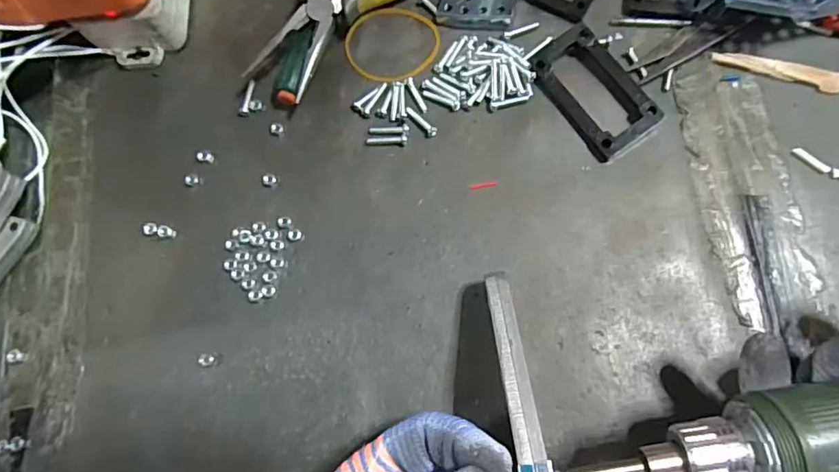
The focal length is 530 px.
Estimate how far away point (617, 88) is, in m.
0.299
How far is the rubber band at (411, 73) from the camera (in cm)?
31.9
